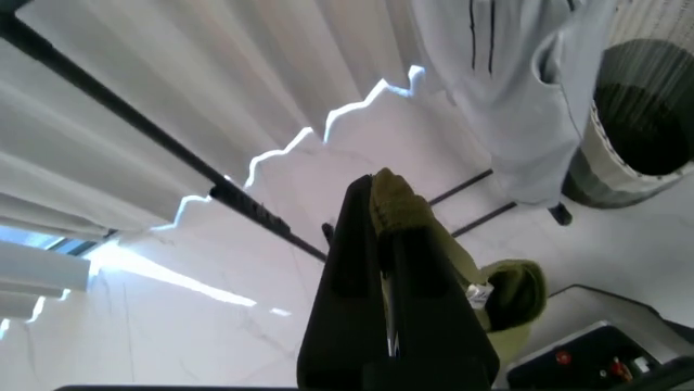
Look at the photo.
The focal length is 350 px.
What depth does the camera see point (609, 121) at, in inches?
46.1in
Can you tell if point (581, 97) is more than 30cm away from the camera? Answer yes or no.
yes
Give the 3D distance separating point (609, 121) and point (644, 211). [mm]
319mm
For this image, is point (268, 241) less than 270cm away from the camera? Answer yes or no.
yes
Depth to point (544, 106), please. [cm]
48.4cm
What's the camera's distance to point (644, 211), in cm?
106.4cm
